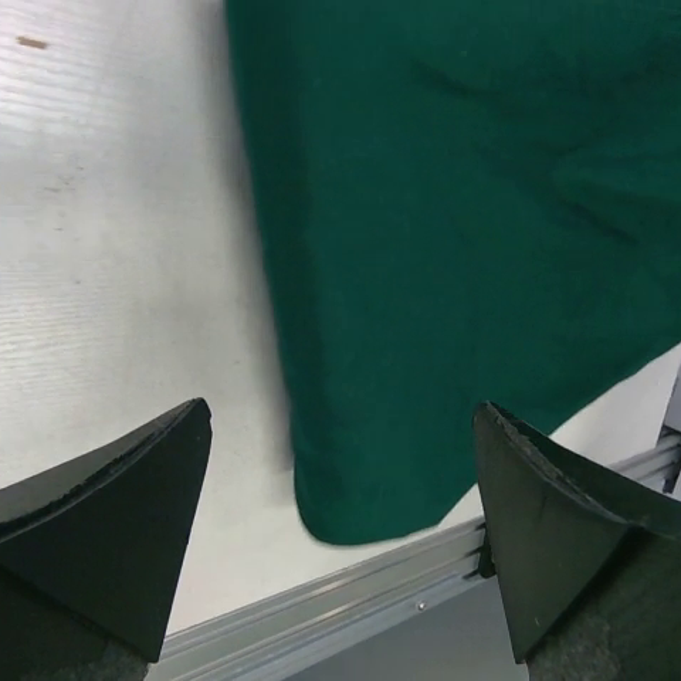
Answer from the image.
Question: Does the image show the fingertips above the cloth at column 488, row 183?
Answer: No.

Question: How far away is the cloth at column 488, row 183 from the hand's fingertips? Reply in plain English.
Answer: It's 23.0 centimeters.

